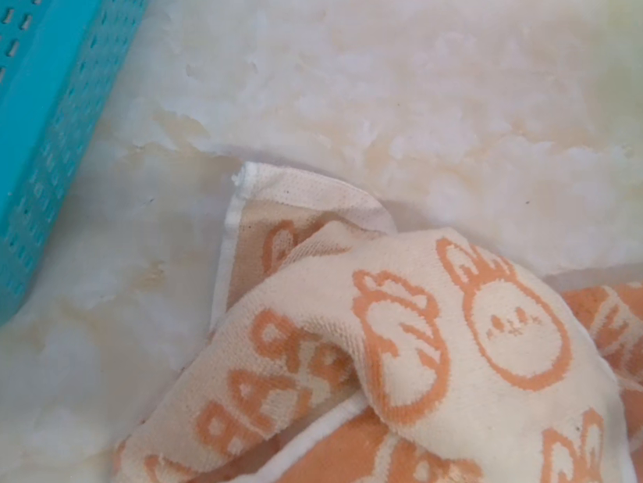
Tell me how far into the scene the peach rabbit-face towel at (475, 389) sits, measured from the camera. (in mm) 175 mm.
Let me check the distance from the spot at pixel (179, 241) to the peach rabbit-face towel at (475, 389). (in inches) 5.7 in.
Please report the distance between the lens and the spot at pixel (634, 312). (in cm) 23.9 cm.
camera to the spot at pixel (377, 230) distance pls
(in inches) 10.0 in.
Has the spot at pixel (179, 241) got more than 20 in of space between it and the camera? No.
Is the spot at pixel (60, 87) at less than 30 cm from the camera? Yes.
